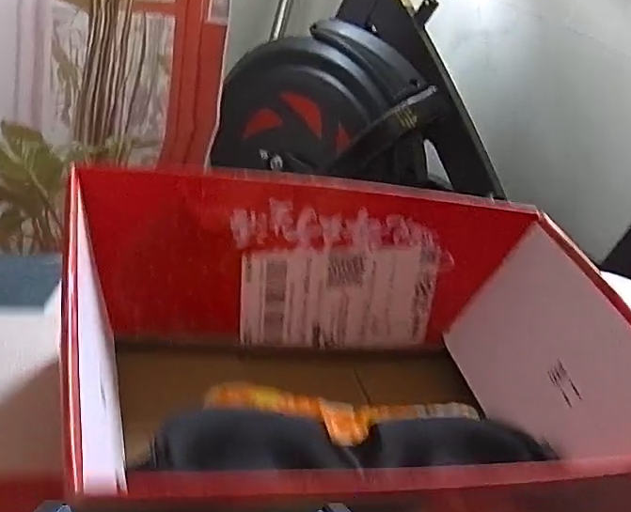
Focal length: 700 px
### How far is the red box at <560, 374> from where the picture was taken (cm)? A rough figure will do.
It's 41 centimetres away.

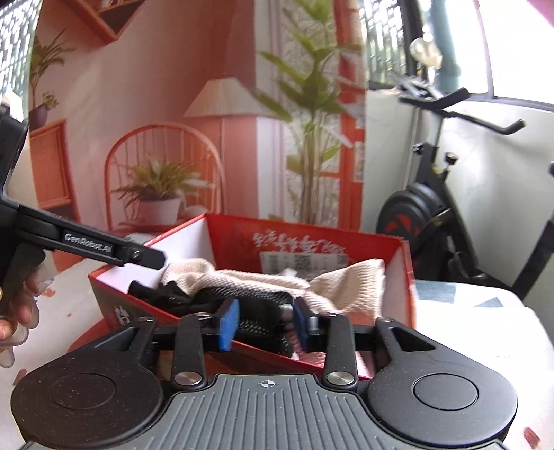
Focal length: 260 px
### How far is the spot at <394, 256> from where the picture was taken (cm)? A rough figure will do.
It's 30 centimetres away.

